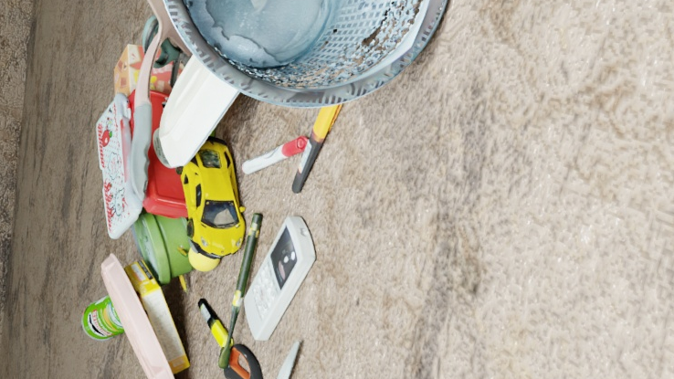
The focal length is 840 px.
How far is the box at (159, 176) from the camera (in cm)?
111.2
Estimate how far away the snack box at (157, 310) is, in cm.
114.2
